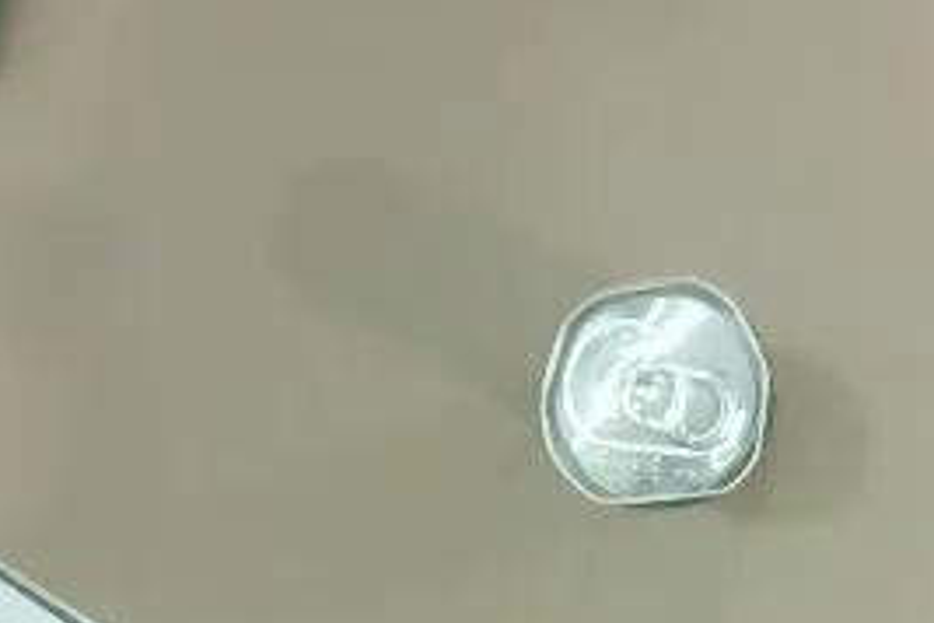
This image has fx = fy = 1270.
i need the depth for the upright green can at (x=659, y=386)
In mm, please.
263mm
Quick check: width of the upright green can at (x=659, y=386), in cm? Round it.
5cm
